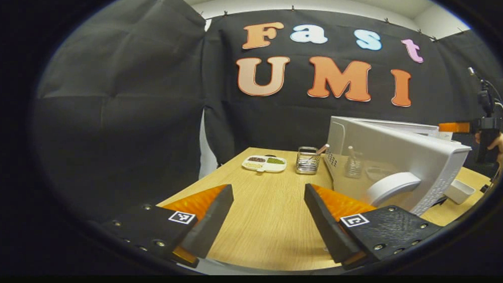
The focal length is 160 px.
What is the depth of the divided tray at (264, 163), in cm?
64.7
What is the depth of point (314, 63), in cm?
83.2
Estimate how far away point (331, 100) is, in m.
0.829
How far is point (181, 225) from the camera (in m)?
0.064
